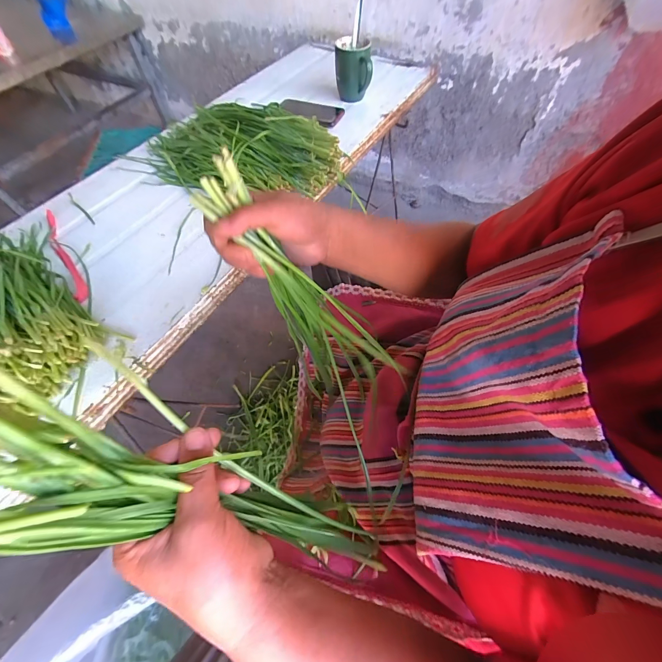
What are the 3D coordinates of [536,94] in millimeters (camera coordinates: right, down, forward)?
(586, -672, 866)

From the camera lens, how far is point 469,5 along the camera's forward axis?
0.81 meters

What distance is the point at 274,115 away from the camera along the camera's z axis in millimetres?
605

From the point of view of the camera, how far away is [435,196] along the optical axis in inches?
48.57

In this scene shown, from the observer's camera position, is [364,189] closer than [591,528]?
No

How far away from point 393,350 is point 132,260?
456 millimetres

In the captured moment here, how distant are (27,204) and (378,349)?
1898 millimetres

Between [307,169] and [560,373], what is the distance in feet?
1.77

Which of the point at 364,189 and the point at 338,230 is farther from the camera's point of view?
the point at 364,189

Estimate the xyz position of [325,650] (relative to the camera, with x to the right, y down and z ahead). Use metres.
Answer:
(-0.003, 0.192, 0.183)

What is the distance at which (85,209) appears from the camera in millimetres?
589

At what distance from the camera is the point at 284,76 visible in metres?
0.87

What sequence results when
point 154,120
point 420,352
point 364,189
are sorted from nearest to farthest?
1. point 420,352
2. point 364,189
3. point 154,120

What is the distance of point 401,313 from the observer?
465mm

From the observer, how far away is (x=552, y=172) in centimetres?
100.1

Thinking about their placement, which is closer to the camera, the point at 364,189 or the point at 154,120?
the point at 364,189

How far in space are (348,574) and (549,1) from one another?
1.24m

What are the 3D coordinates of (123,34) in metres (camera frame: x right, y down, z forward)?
(-0.931, -1.327, 1.363)

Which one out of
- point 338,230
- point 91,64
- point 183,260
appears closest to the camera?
point 338,230

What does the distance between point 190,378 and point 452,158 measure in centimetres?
115.8

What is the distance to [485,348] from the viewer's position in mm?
193

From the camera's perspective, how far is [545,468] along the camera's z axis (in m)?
0.17

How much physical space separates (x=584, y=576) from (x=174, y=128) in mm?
964
